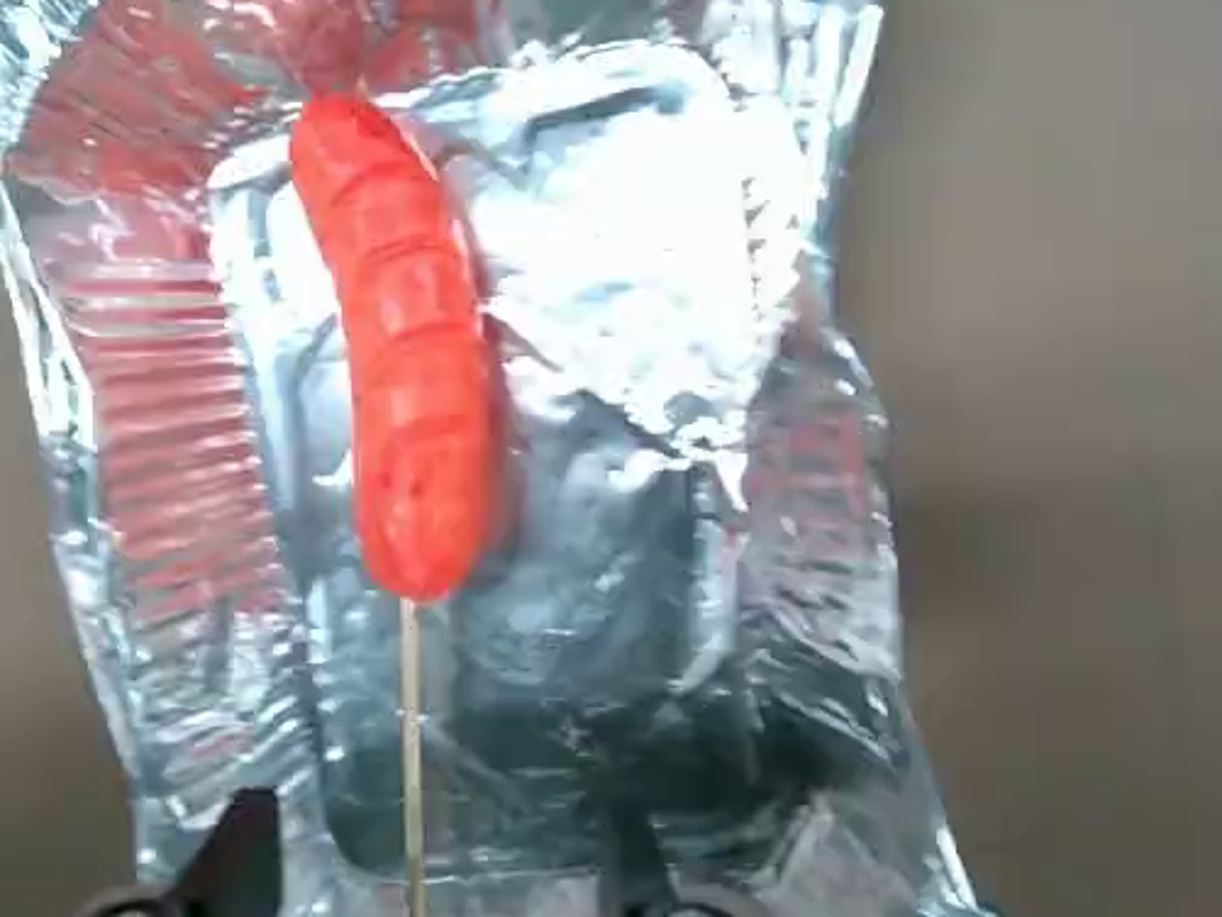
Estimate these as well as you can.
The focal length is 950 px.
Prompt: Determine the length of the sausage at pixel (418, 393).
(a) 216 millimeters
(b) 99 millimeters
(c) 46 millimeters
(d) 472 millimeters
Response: (b) 99 millimeters

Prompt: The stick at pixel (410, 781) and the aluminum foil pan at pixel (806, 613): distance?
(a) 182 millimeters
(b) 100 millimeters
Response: (b) 100 millimeters

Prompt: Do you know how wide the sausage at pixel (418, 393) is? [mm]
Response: 27 millimeters

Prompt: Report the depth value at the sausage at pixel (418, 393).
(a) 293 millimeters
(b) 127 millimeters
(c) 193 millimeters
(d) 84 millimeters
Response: (c) 193 millimeters

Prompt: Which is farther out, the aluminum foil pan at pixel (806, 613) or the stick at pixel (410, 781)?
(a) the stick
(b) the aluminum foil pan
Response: (a) the stick

